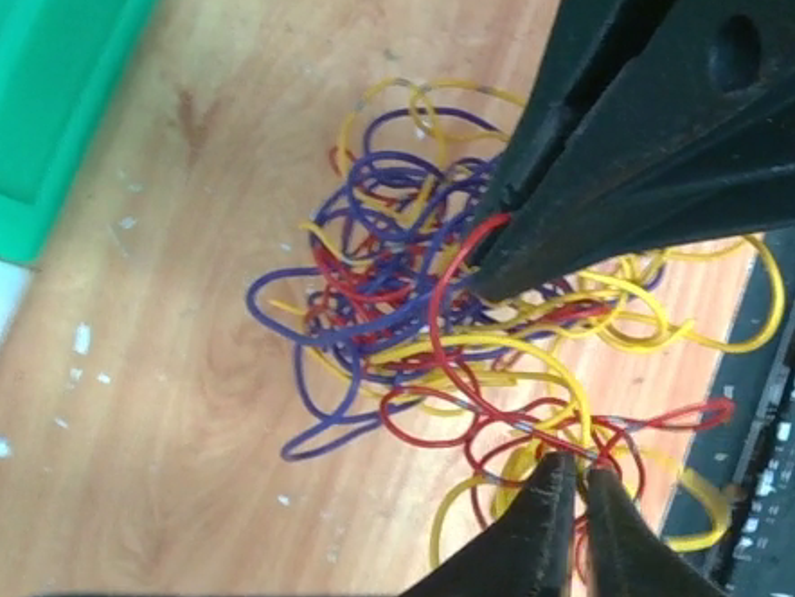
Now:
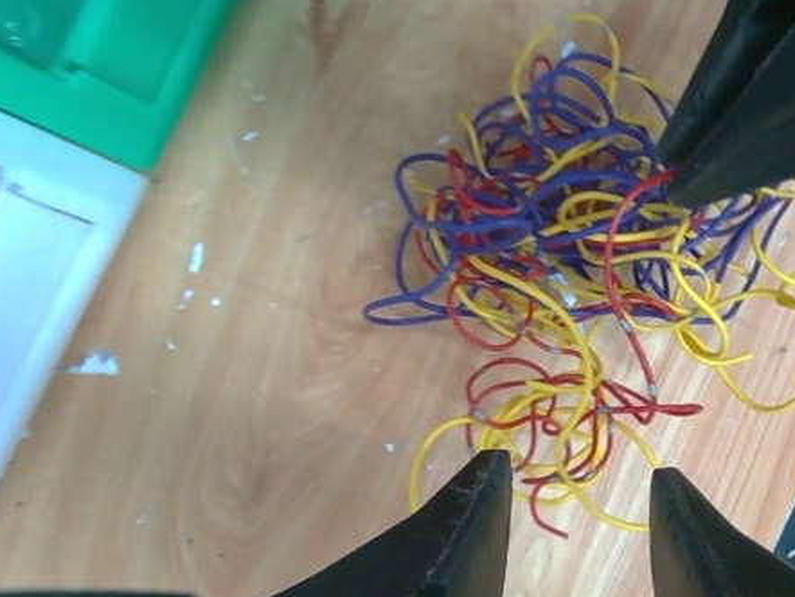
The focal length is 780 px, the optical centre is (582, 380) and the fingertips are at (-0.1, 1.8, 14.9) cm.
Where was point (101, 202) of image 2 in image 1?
out of view
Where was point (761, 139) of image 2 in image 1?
[573, 219]
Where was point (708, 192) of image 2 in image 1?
[518, 283]
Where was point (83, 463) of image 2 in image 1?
out of view
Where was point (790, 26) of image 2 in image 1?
[594, 102]
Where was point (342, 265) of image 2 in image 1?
[226, 334]
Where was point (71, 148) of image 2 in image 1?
out of view
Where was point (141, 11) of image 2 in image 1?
[17, 122]
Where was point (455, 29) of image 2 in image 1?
[317, 117]
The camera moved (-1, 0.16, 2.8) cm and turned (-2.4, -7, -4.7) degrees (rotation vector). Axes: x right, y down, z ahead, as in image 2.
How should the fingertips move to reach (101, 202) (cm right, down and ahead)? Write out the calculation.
In image 1: out of view, so can't triangulate
Depth by eye ≈ 18.4 cm
Right of the camera ≈ -11.5 cm
Down from the camera ≈ -4.3 cm
Offset = (right, down, depth) - fingertips = (-11.5, -4.3, 18.4) - (-0.1, 1.8, 14.9) = (-11.4, -6.1, 3.5) cm
Between the fingers? no
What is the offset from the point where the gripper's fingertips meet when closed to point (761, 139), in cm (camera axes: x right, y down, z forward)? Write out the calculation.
In image 1: (573, 219)
Lens distortion: small
With the camera's turn undone = (573, 219) rotated by (2.4, 7, 4.7) degrees = (684, 187)
Shift in x = 684 - 761 = -77 px
Pixels from centre = 684 - 582 = 102 px
Depth = (focal length · move right - pixels from centre · move ahead) / shift = (780 · (-1) - 102 · 2.8) / (-77) = (-780 - 285.6) / (-77) = -1065.6 / (-77) = 13.8 cm
Right of the camera = (x - centre x) · depth / focal length = (761 - 582) · 13.8 / 780 = 3.2 cm
Down from the camera = (y - centre y) · depth / focal length = (139 - 380) · 13.8 / 780 = -4.3 cm
Offset = (right, down, depth) - fingertips = (3.2, -4.3, 13.8) - (-0.1, 1.8, 14.9) = (3.3, -6.1, -1.1) cm
Between the fingers? no
